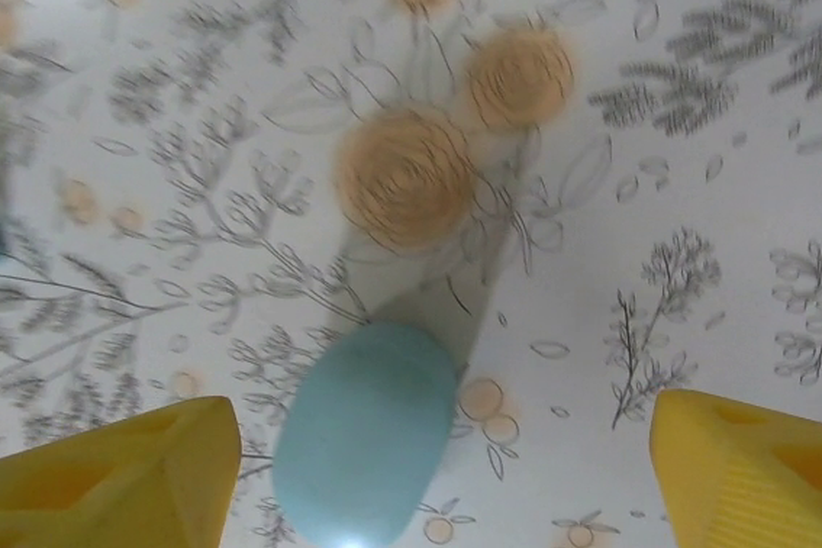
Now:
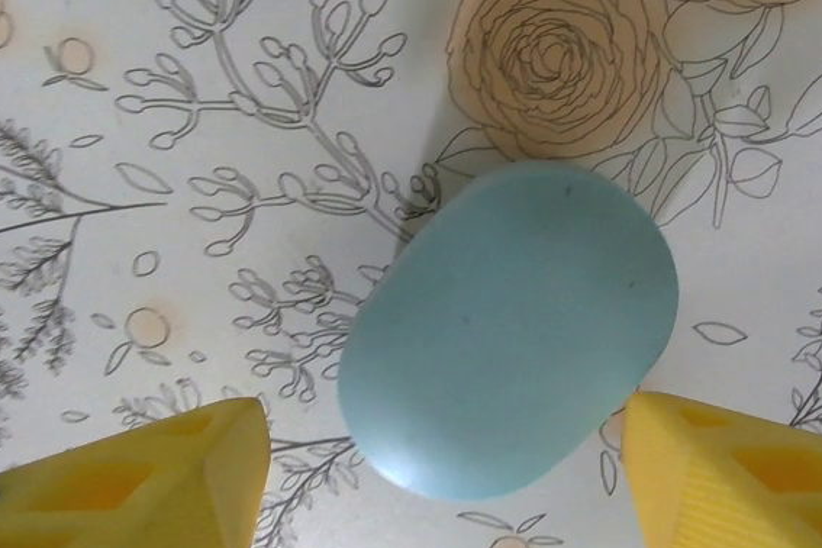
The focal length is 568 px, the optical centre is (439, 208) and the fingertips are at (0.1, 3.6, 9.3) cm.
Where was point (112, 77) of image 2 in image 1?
[149, 229]
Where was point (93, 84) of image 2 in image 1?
[139, 235]
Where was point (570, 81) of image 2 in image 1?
[413, 193]
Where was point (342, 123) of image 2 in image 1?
[283, 239]
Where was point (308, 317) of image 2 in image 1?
[280, 368]
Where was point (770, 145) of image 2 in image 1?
[552, 216]
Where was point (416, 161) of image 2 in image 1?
[330, 257]
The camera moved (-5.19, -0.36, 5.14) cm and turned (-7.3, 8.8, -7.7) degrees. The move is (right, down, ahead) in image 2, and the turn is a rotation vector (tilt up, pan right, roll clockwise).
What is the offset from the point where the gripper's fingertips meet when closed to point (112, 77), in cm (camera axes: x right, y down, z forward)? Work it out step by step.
In image 1: (149, 229)
Lens distortion: small
With the camera's turn undone = (149, 229) rotated by (7.3, -8.8, 7.7) degrees = (31, 105)
Parallax in x = 31 - 112 = -81 px
Pixels from centre = 31 - 439 = -408 px
Depth = (focal length * move right - pixels from centre * move ahead) / parallax = (568 * (-5.19) - (-408) * 5.14) / (-81) = (-2947.92 - (-2097.12)) / (-81) = -850.8 / (-81) = 10.5 cm
Right of the camera = (x - centre x) * depth / focal length = (112 - 439) * 10.5 / 568 = -6.0 cm
Down from the camera = (y - centre y) * depth / focal length = (77 - 208) * 10.5 / 568 = -2.4 cm
From the fingertips = (right, down, depth) - fingertips = (-6.0, -2.4, 10.5) - (0.1, 3.6, 9.3) = (-6.1, -6.0, 1.2) cm
Would closing now pinch that exact spot? no
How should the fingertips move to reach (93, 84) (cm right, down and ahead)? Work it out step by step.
In image 1: (139, 235)
Lens distortion: small
With the camera's turn undone = (139, 235) rotated by (7.3, -8.8, 7.7) degrees = (18, 110)
Parallax in x = 18 - 93 = -75 px
Pixels from centre = 18 - 439 = -421 px
Depth = (focal length * move right - pixels from centre * move ahead) / parallax = (568 * (-5.19) - (-421) * 5.14) / (-75) = (-2947.92 - (-2163.94)) / (-75) = -783.98 / (-75) = 10.5 cm
Right of the camera = (x - centre x) * depth / focal length = (93 - 439) * 10.5 / 568 = -6.4 cm
Down from the camera = (y - centre y) * depth / focal length = (84 - 208) * 10.5 / 568 = -2.3 cm
From the fingertips = (right, down, depth) - fingertips = (-6.4, -2.3, 10.5) - (0.1, 3.6, 9.3) = (-6.5, -5.9, 1.2) cm
Would closing now pinch that exact spot? no
